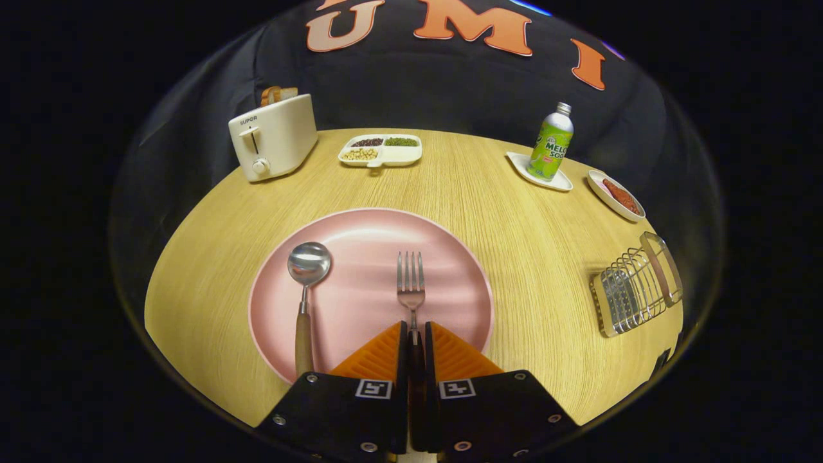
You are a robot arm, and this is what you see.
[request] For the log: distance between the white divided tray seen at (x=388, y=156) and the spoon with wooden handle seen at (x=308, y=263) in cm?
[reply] 26.5
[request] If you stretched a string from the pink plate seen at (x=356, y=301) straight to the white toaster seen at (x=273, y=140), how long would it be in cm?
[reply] 31.6
